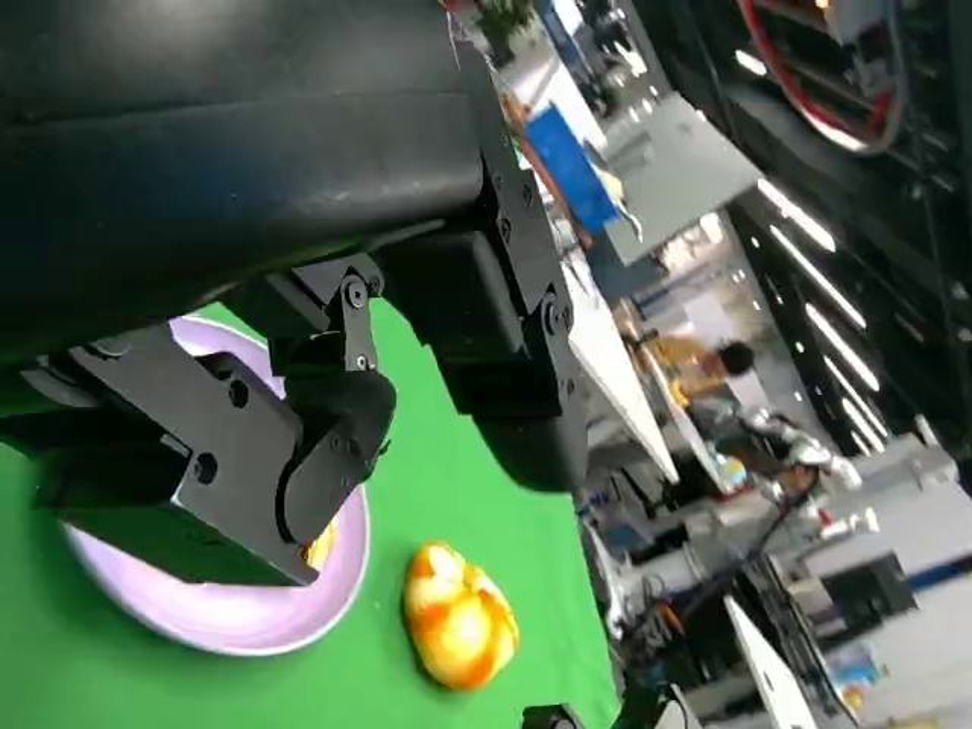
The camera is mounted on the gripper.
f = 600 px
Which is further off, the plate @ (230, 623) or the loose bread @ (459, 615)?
The loose bread, I'd say.
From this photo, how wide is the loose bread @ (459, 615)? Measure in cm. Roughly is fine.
My estimate is 9 centimetres.
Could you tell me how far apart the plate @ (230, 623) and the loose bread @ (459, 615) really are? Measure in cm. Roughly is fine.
Best guess: 16 centimetres.
